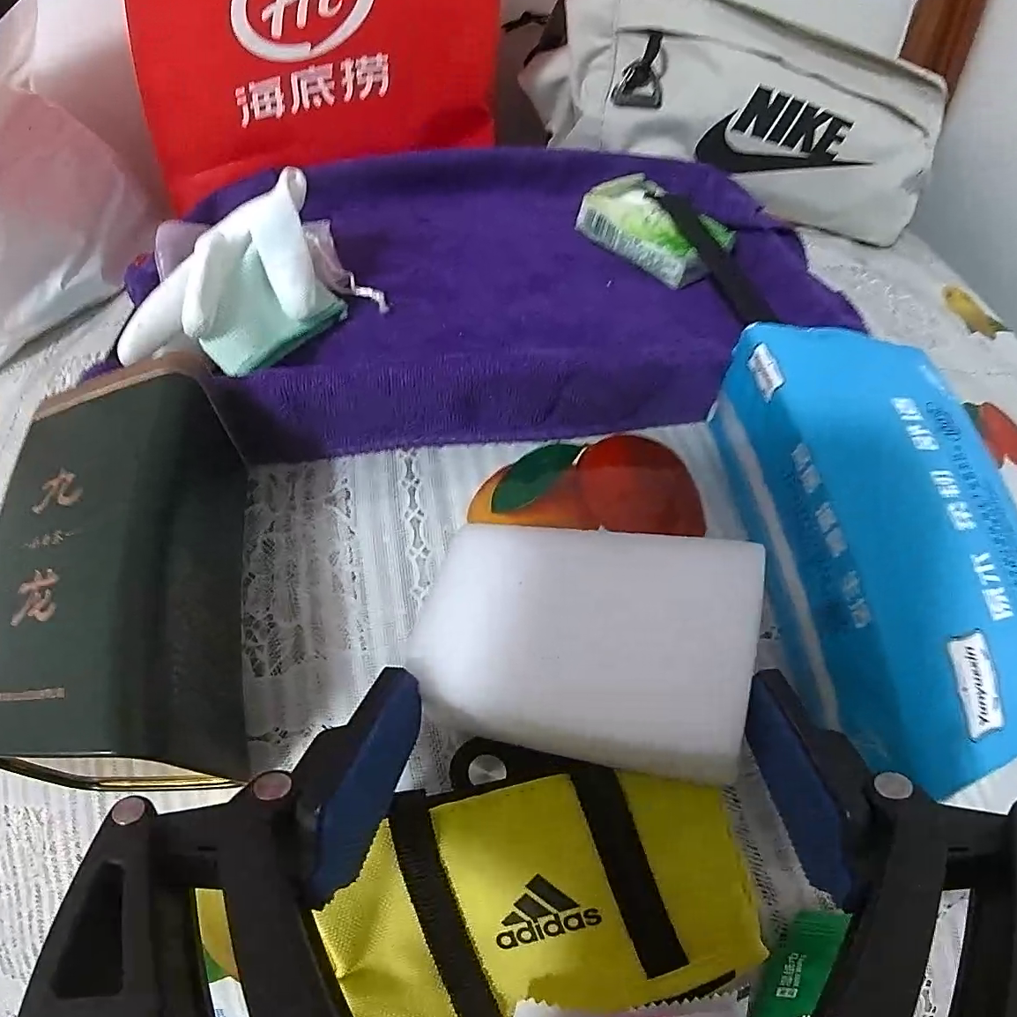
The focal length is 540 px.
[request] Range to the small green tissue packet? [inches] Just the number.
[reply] 9.8
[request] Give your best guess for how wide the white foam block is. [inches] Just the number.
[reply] 2.0
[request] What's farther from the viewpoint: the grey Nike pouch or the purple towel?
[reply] grey Nike pouch
